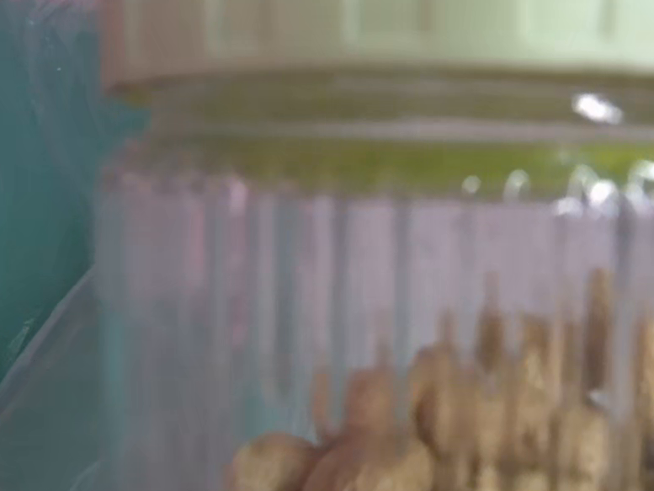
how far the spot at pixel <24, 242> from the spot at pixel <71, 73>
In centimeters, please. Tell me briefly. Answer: Best guess: 11.3 cm.
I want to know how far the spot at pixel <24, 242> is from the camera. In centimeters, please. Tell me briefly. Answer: Somewhere near 35.0 cm.
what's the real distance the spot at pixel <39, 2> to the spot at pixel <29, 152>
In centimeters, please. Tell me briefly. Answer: Roughly 8.1 cm.
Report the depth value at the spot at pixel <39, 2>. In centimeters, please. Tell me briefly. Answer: Roughly 25.2 cm from the viewpoint.
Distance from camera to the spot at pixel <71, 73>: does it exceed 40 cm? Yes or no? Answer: no
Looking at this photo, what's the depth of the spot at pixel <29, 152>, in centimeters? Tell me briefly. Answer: Around 31.2 cm.
